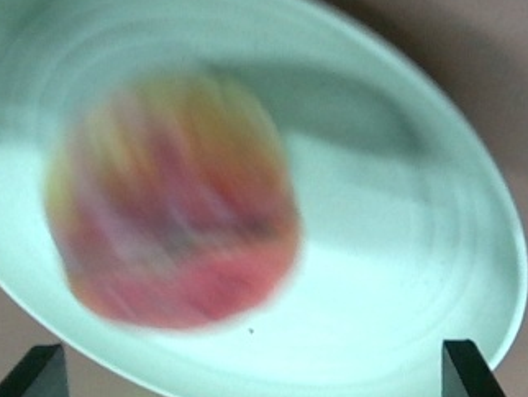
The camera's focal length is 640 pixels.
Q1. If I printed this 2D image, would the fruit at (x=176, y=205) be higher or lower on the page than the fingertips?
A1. Higher.

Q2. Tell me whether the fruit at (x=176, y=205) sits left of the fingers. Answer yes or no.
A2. Yes.

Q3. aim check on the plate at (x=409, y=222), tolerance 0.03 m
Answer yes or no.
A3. No.

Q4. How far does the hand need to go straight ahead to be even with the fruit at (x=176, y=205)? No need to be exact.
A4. 5 cm.

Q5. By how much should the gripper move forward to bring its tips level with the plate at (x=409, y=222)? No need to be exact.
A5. 6 cm.

